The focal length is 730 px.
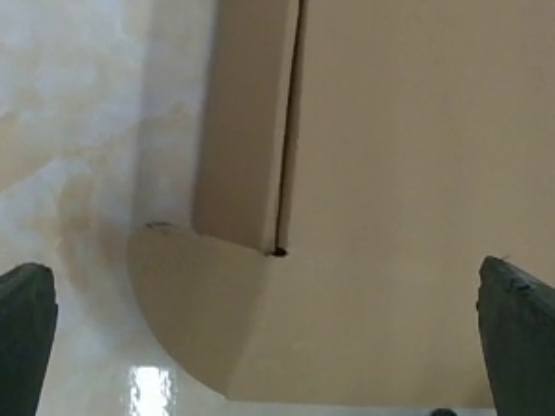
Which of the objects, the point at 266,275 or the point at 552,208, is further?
the point at 552,208

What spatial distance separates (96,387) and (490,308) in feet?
0.633

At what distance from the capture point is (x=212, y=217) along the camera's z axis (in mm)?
298

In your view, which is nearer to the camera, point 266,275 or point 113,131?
point 266,275

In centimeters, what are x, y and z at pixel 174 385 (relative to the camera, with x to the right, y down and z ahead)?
(-4.3, 7.4, 30.6)

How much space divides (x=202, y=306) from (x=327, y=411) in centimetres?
11.5

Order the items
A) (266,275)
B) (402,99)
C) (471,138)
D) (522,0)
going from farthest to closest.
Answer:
(522,0) → (471,138) → (402,99) → (266,275)

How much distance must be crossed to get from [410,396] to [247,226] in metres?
0.103

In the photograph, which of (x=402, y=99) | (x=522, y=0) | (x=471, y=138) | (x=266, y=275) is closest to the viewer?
(x=266, y=275)

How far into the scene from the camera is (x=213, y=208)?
30.0cm

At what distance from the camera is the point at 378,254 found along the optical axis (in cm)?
28.7

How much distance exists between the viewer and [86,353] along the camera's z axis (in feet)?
0.941

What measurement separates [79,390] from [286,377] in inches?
3.22

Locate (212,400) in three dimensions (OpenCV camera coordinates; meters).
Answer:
(-0.028, 0.083, 0.316)

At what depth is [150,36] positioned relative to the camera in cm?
30.7

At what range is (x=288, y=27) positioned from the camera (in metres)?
0.269

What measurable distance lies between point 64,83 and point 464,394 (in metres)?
0.214

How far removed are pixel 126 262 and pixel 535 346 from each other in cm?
20.6

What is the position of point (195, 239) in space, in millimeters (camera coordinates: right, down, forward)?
(-29, 11, 260)

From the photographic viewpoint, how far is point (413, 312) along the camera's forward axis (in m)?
0.300

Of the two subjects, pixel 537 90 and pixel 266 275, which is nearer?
pixel 266 275

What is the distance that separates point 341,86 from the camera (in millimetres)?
279

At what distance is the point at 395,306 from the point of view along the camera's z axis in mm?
294
